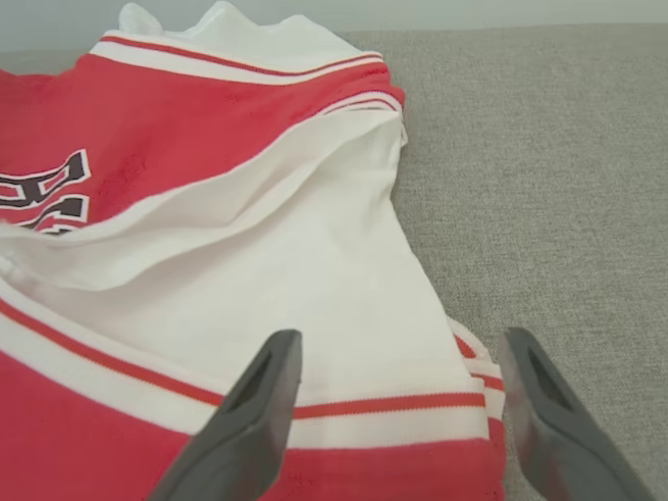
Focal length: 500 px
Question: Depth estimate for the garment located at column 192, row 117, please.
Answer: 24.4 centimeters

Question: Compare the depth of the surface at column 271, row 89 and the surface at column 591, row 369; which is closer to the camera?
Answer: The surface at column 591, row 369

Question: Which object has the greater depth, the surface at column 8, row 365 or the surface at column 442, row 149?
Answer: The surface at column 442, row 149

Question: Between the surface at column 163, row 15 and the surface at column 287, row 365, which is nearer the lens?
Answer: The surface at column 287, row 365

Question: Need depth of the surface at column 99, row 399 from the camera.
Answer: 14.5 centimeters

